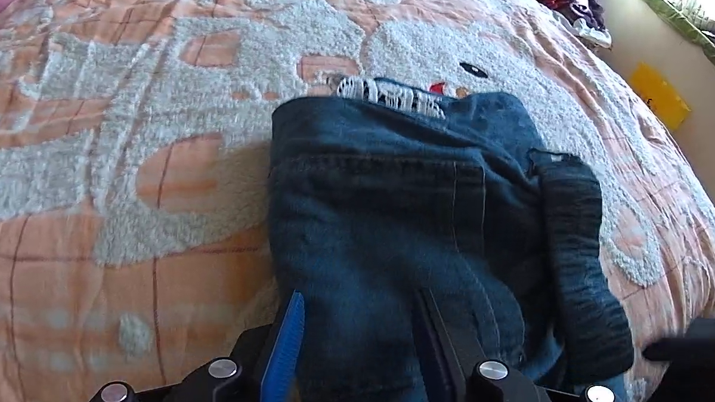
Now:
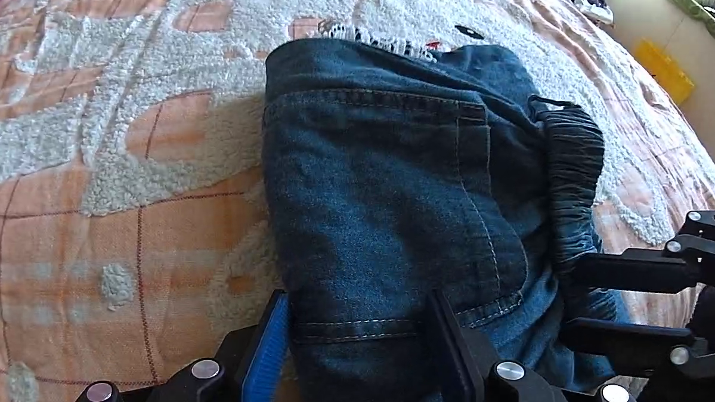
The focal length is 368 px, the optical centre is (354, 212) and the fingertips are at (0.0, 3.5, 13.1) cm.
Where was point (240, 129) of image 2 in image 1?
[250, 181]
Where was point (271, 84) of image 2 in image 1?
[275, 146]
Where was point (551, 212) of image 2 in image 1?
[551, 264]
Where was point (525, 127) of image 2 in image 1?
[522, 184]
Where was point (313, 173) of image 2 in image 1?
[317, 240]
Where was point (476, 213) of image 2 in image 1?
[469, 271]
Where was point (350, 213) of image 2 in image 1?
[351, 279]
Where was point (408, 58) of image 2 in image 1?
[411, 114]
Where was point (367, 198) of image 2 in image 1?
[367, 263]
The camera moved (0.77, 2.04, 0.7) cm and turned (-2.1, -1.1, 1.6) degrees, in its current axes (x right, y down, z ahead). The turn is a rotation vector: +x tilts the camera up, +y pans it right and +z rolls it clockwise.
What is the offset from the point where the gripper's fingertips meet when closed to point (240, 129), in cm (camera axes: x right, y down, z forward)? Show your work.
In image 1: (250, 181)
Lens distortion: too large to triangulate
Estimated depth: about 17.7 cm
Right of the camera: about -5.8 cm
Down from the camera: about -4.2 cm
From the fingertips = (right, down, depth) - fingertips = (-5.8, -4.2, 17.7) - (0.0, 3.5, 13.1) = (-5.8, -7.7, 4.6) cm
Between the fingers? no
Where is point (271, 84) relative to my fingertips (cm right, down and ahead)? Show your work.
In image 1: (275, 146)
Lens distortion: too large to triangulate
Estimated depth: about 16.0 cm
Right of the camera: about -3.8 cm
Down from the camera: about -5.9 cm
From the fingertips = (right, down, depth) - fingertips = (-3.8, -5.9, 16.0) - (0.0, 3.5, 13.1) = (-3.8, -9.4, 2.9) cm
Between the fingers? no
